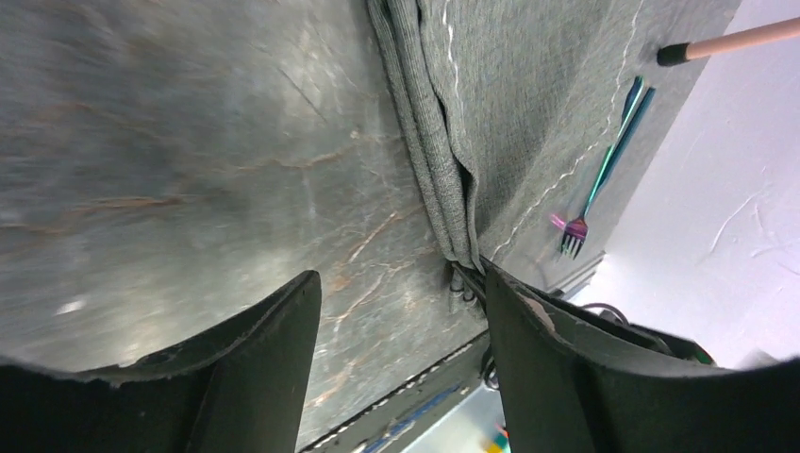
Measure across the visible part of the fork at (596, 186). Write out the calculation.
Physical size ~ 20.6 cm
Edge pixels: (564, 255), (643, 87)
Size in the image = sqrt((643 - 564)**2 + (255 - 87)**2) = 186 px
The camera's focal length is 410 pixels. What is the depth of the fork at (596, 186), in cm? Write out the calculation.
Depth = focal length * physical size / size in the image = 410 * 20.6 / 186 = 45.4 cm
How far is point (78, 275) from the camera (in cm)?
11.2
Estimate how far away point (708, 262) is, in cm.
64.3
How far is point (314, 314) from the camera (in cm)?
13.9
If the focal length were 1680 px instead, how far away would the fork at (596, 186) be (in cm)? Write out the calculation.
Depth = focal length * physical size / size in the image = 1680 * 20.6 / 186 = 186.1 cm
